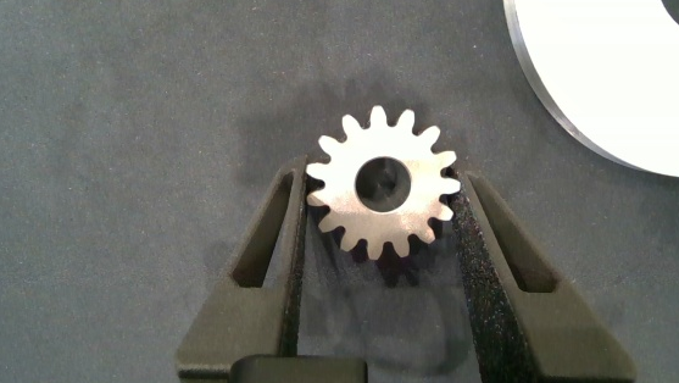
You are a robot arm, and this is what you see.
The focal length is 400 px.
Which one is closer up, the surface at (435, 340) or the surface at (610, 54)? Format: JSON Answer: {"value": "surface at (610, 54)"}
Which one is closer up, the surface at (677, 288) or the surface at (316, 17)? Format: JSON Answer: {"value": "surface at (316, 17)"}
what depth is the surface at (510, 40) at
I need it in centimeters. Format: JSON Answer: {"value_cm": 12.8}
